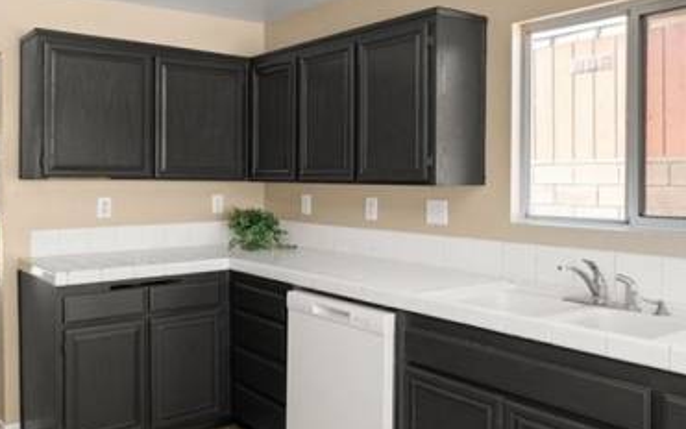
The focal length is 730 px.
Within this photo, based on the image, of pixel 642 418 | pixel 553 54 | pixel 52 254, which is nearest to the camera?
pixel 642 418

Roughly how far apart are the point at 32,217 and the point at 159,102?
0.94 m

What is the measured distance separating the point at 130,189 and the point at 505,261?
2.21 meters

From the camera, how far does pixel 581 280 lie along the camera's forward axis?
2.99 meters

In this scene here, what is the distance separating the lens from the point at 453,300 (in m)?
2.67

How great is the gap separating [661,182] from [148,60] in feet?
8.45

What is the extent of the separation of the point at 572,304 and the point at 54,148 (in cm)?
253

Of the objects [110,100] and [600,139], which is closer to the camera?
[600,139]

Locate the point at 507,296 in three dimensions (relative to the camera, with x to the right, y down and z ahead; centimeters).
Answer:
(64, 33, 297)

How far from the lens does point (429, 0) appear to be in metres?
3.68

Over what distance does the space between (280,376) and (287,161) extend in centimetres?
121

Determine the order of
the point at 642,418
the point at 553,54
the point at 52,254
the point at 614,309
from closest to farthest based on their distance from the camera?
the point at 642,418
the point at 614,309
the point at 553,54
the point at 52,254

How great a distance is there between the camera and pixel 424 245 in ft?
12.1

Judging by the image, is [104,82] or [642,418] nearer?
[642,418]

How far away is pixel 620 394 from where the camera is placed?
2119mm

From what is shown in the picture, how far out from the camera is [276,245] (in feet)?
14.5

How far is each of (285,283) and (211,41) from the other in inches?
76.2

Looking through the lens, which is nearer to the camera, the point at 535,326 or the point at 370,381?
the point at 535,326

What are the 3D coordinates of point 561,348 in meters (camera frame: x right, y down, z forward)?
(0.65, 0.41, 2.27)

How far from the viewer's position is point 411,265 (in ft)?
12.1

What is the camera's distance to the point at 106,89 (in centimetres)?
376

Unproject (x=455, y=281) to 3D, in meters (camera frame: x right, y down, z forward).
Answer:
(0.47, 0.29, 3.14)

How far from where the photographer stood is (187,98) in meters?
4.11
